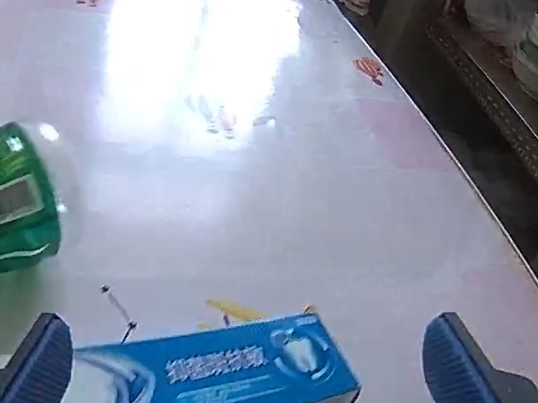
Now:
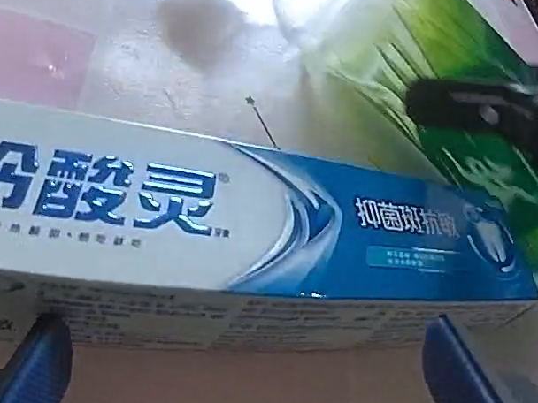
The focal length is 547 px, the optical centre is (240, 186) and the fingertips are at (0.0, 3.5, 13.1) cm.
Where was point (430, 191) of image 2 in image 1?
[239, 332]
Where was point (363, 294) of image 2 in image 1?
out of view
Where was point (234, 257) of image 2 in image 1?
out of view
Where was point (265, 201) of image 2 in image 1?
[93, 387]
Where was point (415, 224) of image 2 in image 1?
[221, 366]
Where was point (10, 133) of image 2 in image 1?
out of view
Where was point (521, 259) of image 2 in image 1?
[335, 360]
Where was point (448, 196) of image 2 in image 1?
[257, 331]
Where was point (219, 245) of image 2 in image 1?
out of view
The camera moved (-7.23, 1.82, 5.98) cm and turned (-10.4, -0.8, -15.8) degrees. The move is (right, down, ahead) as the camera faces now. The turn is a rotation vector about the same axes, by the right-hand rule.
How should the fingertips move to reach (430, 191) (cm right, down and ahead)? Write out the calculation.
In image 1: (239, 332)
Lens distortion: small
With the camera's turn undone = (239, 332) rotated by (10.4, 0.8, 15.8) degrees = (221, 226)
Parallax in x = 221 − 430 = -209 px
Pixels from centre = 221 − 240 = -19 px
Depth = (focal length × move right − pixels from centre × move ahead) ÷ parallax = (547 × (-7.23) − (-19) × 5.98) ÷ (-209) = (-3954.81 − (-113.62)) ÷ (-209) = -3841.19 ÷ (-209) = 18.4 cm
Right of the camera ≈ 6.7 cm
Down from the camera ≈ 0.2 cm
Offset = (right, down, depth) − fingertips = (6.7, 0.2, 18.4) − (0.0, 3.5, 13.1) = (6.7, -3.3, 5.3) cm
Between the fingers? no
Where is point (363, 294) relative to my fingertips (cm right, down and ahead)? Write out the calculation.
In image 1: out of view, so can't triangulate
Estimated depth ≈ 13.8 cm
Right of the camera = (x − centre x) × depth ÷ focal length = (363 − 240) × 13.8 ÷ 547 = 3.1 cm
Down from the camera = (y − centre y) × depth ÷ focal length = (294 − 186) × 13.8 ÷ 547 = 2.7 cm
Offset = (right, down, depth) − fingertips = (3.1, 2.7, 13.8) − (0.0, 3.5, 13.1) = (3.1, -0.8, 0.7) cm
Between the fingers? maybe
